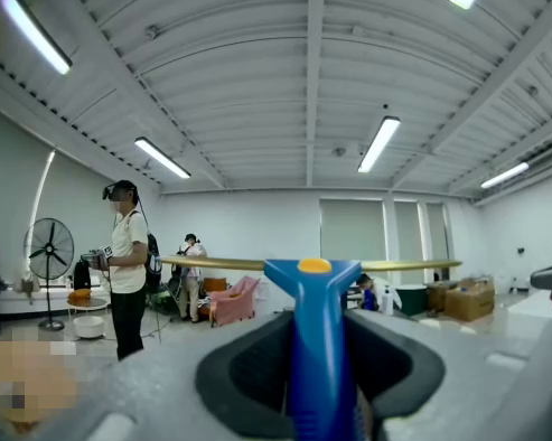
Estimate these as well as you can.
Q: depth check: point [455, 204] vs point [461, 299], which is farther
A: point [455, 204]
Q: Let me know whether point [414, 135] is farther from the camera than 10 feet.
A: Nope
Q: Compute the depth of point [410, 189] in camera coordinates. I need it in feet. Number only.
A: 9.9
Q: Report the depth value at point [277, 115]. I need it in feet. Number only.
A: 6.3
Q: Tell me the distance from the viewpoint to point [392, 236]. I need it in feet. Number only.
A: 10.1
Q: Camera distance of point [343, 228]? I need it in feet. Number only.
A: 11.1
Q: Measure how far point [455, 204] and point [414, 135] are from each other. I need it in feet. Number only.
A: 9.8
